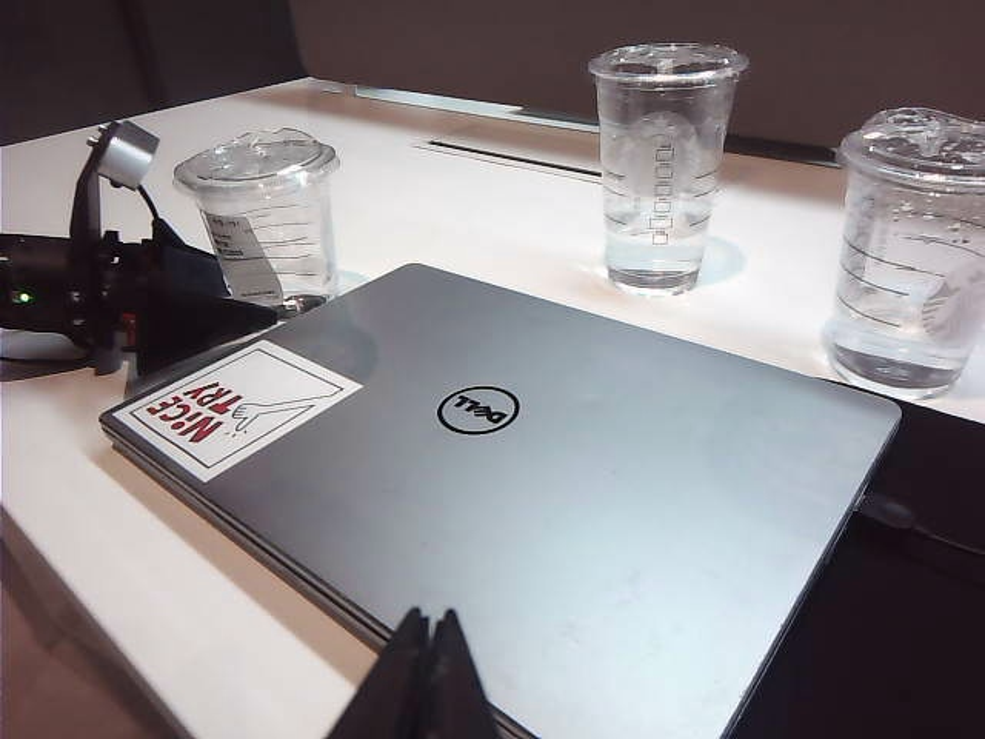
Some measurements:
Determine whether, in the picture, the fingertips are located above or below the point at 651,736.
Above.
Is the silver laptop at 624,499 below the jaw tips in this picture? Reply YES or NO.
NO.
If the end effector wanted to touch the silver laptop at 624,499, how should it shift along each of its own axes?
5.5 cm right / 11.1 cm down / 15.1 cm forward.
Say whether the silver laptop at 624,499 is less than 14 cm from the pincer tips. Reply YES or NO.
NO.
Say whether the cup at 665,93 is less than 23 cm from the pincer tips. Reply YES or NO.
NO.
